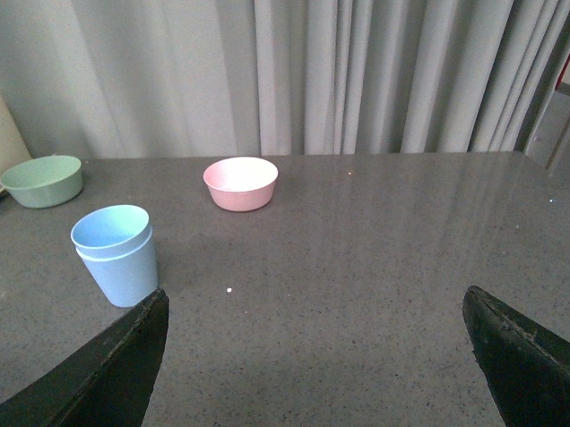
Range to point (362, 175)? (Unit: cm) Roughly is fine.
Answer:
68
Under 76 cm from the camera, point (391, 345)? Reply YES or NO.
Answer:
YES
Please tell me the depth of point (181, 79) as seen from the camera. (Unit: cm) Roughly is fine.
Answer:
66
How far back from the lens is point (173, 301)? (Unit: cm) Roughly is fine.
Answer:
41
